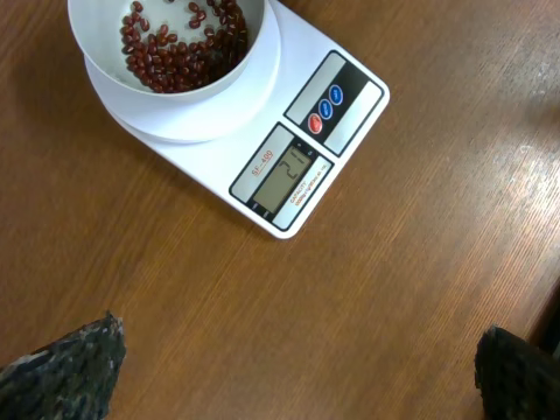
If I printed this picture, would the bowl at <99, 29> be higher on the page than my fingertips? Yes.
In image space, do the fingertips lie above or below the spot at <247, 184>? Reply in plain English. The fingertips appear below the spot at <247, 184> in the image.
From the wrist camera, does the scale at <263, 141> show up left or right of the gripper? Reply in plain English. Horizontally, the scale is offset from the gripper to the left.
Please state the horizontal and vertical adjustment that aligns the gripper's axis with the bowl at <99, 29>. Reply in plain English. The in-plane displacement from the gripper axis to the bowl at <99, 29> amounts to 13.6 centimetres to the left and 7.0 centimetres up.
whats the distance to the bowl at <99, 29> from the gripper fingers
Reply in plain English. The bowl at <99, 29> lies roughly 25.6 centimetres from the fingertips.
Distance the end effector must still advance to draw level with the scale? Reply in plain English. Depth-wise, along the approach, the scale lies in front of the fingers by 21.6 centimetres.
